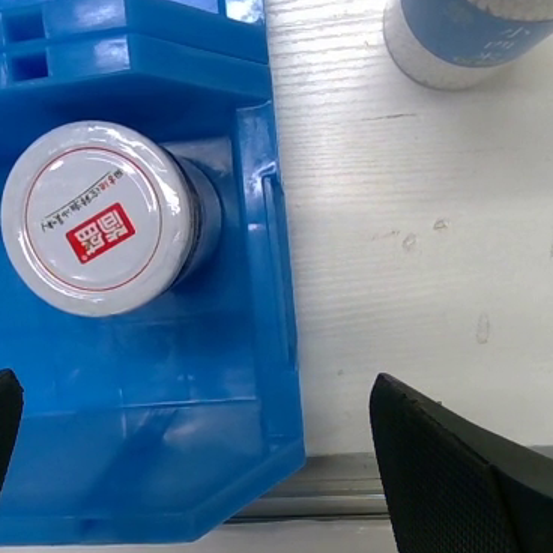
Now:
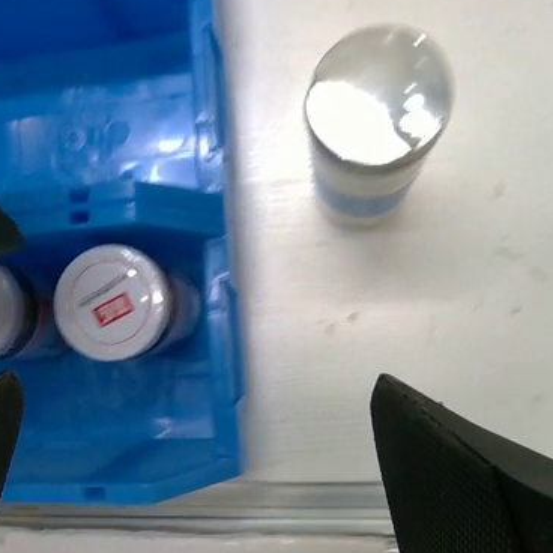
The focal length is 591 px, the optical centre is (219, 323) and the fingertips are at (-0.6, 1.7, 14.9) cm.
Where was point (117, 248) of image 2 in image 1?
[99, 128]
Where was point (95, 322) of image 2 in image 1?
[72, 254]
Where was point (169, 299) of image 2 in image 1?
[189, 212]
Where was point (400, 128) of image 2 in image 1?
out of view
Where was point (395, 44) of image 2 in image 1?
out of view
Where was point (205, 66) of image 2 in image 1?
out of view
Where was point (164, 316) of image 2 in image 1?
[185, 241]
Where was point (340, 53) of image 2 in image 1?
out of view
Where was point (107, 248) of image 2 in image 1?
[81, 128]
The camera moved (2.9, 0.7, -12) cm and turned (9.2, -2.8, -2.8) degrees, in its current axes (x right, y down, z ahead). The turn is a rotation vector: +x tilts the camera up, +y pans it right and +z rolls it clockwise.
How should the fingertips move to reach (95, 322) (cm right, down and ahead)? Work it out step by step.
In image 1: (72, 254)
Lens distortion: small
With the camera's turn undone = (72, 254) rotated by (-9.2, 2.8, 2.8) degrees = (104, 343)
Disparity in y = 343 - 322 = 21 px
Pixels from centre = 343 - 323 = 20 px
Depth = (focal length * move down - pixels from centre * move ahead) / disparity = (591 * 0.7 - 20 * (-12)) / 21 = (413.7 - (-240)) / 21 = 653.7 / 21 = 31.1 cm
Right of the camera = (x - centre x) * depth / focal length = (95 - 219) * 31.1 / 591 = -6.5 cm
Down from the camera = (y - centre y) * depth / focal length = (322 - 323) * 31.1 / 591 = -0.1 cm
Offset = (right, down, depth) - fingertips = (-6.5, -0.1, 31.1) - (-0.6, 1.7, 14.9) = (-5.9, -1.8, 16.2) cm
Would closing now pinch that exact spot? no
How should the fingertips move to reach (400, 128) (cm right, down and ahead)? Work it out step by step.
In image 1: out of view, so can't triangulate
Depth: about 23.5 cm
Right of the camera = (x - centre x) * depth / focal length = (400 - 219) * 23.5 / 591 = 7.2 cm
Down from the camera = (y - centre y) * depth / focal length = (128 - 323) * 23.5 / 591 = -7.8 cm
Offset = (right, down, depth) - fingertips = (7.2, -7.8, 23.5) - (-0.6, 1.7, 14.9) = (7.8, -9.5, 8.6) cm
Would closing now pinch that exact spot? no
